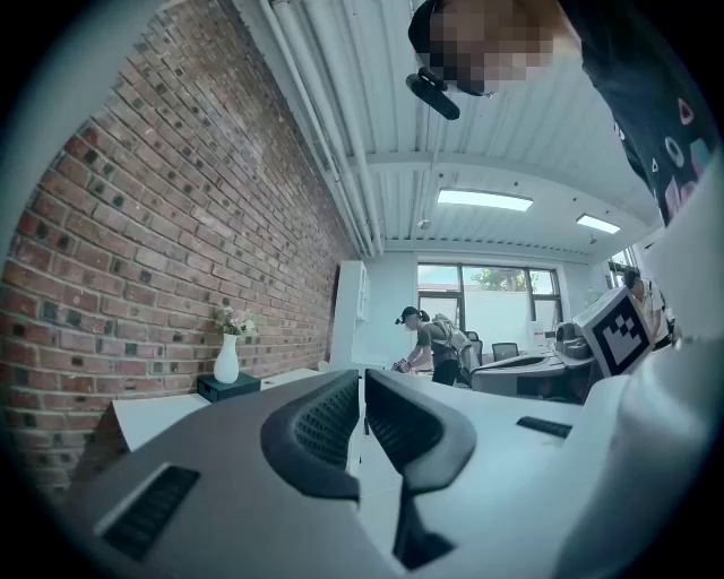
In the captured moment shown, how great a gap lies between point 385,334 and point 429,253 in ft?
6.360

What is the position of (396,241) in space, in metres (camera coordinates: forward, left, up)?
(3.551, -0.717, 0.968)

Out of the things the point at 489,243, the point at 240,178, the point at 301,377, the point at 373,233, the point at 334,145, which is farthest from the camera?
the point at 489,243

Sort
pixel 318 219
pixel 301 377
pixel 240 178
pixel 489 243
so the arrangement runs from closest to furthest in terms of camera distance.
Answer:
pixel 240 178
pixel 301 377
pixel 318 219
pixel 489 243

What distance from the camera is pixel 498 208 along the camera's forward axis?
2281mm

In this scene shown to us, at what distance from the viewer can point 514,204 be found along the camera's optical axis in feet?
5.307

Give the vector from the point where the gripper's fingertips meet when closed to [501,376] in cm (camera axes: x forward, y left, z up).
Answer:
(1.6, -12.5, -3.3)

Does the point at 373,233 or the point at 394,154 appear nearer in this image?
the point at 394,154

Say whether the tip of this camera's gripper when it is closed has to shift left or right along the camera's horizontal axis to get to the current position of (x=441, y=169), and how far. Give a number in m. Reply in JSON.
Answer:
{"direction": "right", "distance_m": 0.879}

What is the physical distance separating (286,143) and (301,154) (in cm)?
23.0

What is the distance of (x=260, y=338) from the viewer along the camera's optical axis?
92.2 centimetres

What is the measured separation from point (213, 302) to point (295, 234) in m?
0.813

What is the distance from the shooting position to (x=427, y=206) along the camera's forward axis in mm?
2476

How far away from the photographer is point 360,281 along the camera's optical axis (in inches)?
83.37

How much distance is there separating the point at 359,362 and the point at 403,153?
2477 mm

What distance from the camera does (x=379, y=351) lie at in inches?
124.32

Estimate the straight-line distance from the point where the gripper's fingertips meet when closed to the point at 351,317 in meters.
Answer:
1.915

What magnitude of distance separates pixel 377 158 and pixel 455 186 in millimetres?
1169

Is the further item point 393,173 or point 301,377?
point 393,173

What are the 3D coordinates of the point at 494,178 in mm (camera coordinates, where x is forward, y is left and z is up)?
(1727, -1771, 1460)

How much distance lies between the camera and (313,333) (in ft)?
5.379

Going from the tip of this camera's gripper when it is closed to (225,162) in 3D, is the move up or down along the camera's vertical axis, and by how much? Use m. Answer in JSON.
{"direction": "up", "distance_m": 0.644}

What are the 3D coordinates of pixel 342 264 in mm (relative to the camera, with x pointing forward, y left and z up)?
(2211, 273, 295)

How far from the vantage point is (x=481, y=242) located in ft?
10.725

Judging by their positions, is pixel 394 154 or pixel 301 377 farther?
pixel 394 154

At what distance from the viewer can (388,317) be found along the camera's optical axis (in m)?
3.302

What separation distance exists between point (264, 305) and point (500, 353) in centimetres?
370.5
